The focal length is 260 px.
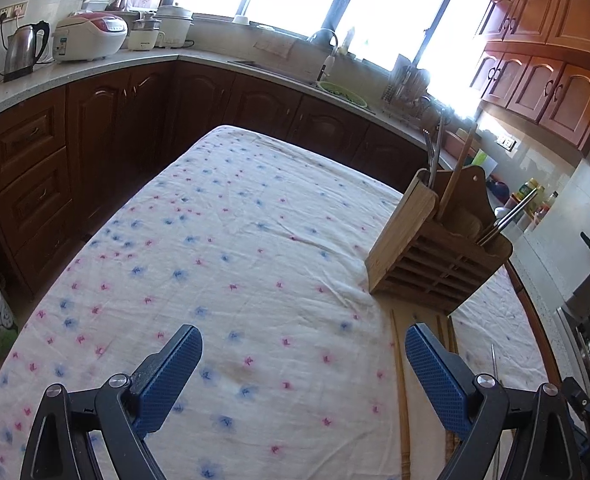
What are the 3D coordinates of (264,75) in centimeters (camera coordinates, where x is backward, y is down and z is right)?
(-108.8, -78.9, -15.0)

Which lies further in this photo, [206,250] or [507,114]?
[507,114]

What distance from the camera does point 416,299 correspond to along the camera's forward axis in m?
0.304

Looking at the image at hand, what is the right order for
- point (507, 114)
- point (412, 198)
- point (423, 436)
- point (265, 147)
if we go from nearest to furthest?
point (423, 436)
point (412, 198)
point (265, 147)
point (507, 114)

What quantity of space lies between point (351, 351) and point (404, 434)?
9.9 cm

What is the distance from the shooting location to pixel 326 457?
0.481ft

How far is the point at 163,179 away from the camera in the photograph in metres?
0.321

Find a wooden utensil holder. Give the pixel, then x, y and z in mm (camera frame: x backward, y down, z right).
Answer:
(436,250), at (-253, 10, 150)

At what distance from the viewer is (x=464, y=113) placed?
150.7 centimetres

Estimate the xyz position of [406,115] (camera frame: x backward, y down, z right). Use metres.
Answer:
(-1.436, -0.799, 0.698)

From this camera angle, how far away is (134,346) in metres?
0.162

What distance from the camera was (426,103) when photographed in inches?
52.30

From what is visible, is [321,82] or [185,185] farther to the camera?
[321,82]

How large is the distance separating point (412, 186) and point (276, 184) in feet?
0.694

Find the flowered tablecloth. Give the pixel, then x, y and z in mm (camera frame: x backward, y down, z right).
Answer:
(237, 246), at (-279, 6, -62)

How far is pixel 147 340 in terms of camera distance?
17.0cm

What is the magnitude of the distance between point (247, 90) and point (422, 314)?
4.092 feet

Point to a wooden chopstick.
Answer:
(402, 400)

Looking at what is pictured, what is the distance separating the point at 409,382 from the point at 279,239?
8.46 inches

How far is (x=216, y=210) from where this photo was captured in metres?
0.312

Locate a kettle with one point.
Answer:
(23, 51)
